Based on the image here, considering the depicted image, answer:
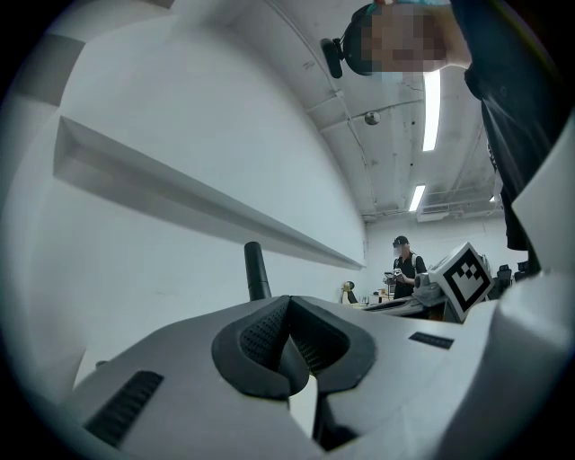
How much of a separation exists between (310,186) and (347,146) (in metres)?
1.33

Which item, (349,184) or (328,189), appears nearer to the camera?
(328,189)

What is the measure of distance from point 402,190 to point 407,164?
2.797ft

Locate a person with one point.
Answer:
[406, 269]

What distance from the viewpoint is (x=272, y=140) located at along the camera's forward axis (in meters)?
0.80

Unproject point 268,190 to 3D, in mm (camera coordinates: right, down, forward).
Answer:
(-114, -220, 728)

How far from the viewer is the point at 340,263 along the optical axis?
2.15 m

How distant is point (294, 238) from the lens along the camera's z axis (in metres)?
1.16

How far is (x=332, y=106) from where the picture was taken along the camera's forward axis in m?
1.25

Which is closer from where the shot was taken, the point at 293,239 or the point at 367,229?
the point at 293,239

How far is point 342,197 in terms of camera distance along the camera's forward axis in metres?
2.13

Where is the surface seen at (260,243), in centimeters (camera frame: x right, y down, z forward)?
(-17.8, 8.5, 85.5)

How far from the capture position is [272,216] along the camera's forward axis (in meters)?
0.73

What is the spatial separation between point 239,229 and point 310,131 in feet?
4.70

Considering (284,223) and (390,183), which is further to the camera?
(390,183)

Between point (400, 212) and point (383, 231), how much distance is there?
82.4 centimetres

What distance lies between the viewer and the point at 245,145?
2.026 ft

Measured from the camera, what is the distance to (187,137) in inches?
15.07
